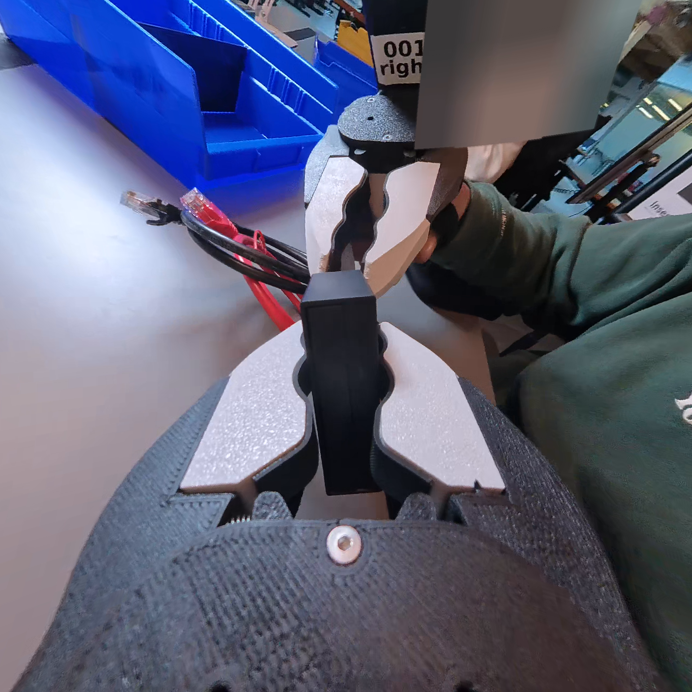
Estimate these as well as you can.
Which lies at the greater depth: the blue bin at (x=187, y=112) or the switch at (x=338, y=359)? From the camera's viewpoint, the farther of the blue bin at (x=187, y=112) and the switch at (x=338, y=359) is the blue bin.
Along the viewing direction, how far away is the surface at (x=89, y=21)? Relative to the camera, the surface at (x=89, y=21) sits at a depth of 23.1 centimeters.
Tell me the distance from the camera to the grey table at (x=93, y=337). The camera sees the grey table at (x=93, y=337) at a depth of 18.0 centimeters.
